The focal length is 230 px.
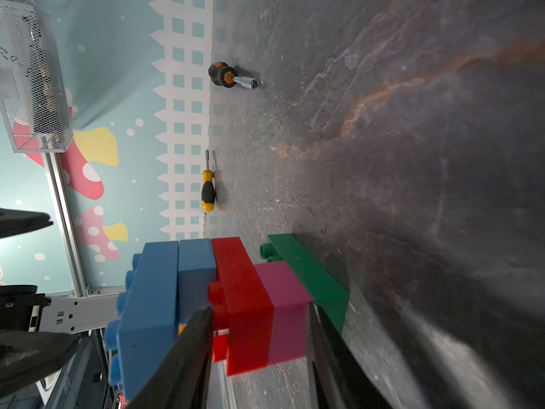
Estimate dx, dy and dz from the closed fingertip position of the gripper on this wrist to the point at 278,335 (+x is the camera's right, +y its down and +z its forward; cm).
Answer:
(0.9, 0.3, 0.2)

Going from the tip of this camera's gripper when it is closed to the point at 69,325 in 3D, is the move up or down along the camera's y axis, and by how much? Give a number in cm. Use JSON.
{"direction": "down", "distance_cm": 12.1}

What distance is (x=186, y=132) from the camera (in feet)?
2.239

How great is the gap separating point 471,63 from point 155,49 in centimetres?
71.5

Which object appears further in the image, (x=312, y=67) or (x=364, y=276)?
(x=312, y=67)

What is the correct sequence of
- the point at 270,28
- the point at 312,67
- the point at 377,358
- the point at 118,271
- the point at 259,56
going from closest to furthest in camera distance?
the point at 377,358
the point at 312,67
the point at 270,28
the point at 259,56
the point at 118,271

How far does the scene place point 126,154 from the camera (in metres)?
0.651

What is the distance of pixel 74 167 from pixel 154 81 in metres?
0.332

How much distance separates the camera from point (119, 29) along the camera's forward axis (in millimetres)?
533

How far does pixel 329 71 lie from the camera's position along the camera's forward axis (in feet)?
0.406

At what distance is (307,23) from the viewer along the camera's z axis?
0.142 m

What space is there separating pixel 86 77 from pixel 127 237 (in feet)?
1.522

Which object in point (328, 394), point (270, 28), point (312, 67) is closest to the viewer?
point (328, 394)

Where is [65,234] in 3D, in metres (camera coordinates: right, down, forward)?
(-0.641, 0.086, 0.665)

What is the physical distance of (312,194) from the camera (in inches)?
5.63

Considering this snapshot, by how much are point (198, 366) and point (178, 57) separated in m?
0.712

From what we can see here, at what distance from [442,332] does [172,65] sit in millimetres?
733

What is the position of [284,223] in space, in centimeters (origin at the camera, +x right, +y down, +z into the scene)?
(0.9, 1.4, 18.3)

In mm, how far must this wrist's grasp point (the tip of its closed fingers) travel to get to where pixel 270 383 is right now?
163

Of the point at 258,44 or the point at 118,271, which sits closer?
the point at 258,44

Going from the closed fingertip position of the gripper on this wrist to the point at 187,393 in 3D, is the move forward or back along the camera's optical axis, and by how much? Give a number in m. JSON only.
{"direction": "back", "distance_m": 0.028}

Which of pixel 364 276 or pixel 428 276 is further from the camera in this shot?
pixel 364 276

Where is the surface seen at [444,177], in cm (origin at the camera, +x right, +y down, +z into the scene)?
(5.2, -0.8, 7.3)

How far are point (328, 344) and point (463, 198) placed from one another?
0.185 ft

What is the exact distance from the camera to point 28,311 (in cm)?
28.4

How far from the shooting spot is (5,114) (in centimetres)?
42.1

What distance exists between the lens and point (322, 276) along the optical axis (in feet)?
0.405
